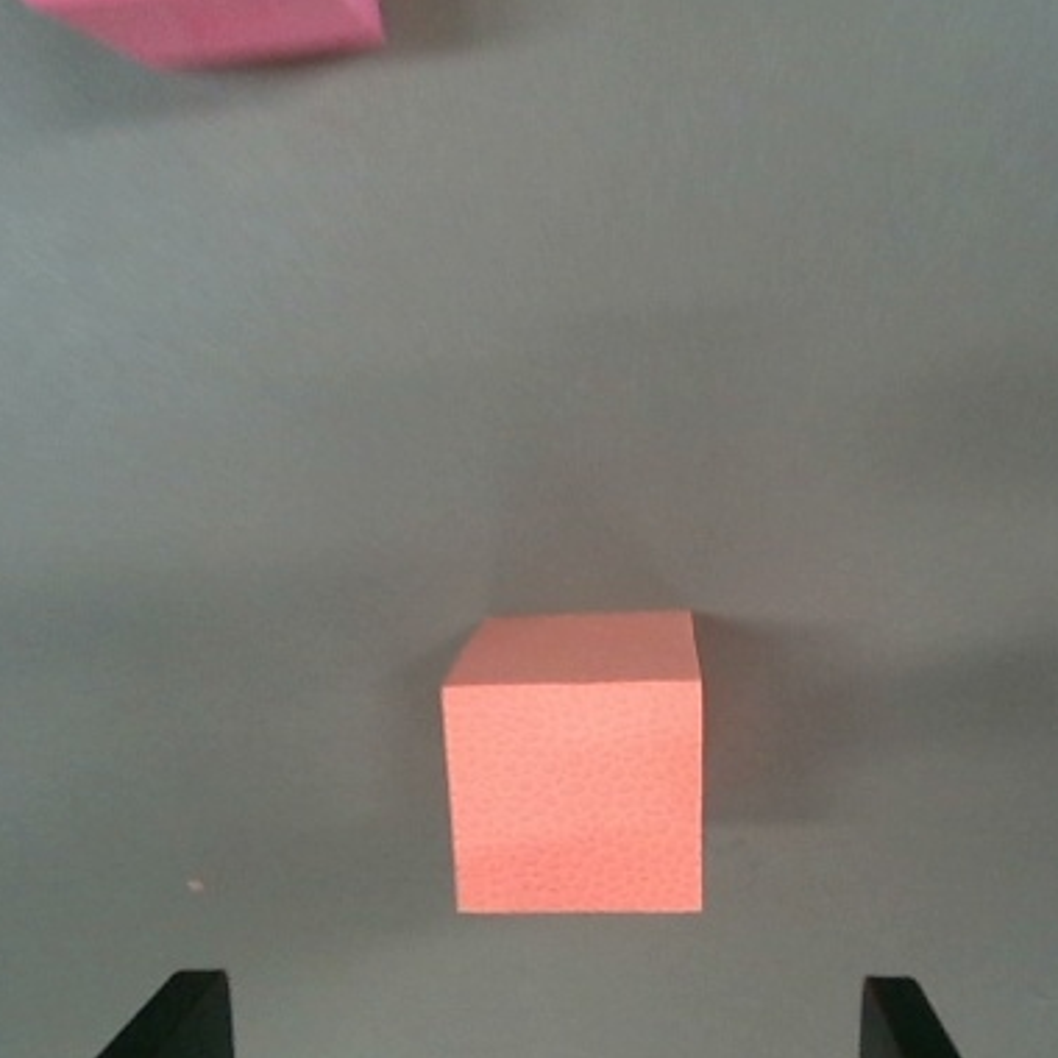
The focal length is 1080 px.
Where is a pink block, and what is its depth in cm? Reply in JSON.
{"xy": [569, 708], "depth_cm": 24.2}
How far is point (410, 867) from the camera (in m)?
0.33
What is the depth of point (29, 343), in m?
0.29
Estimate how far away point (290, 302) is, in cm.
28.2
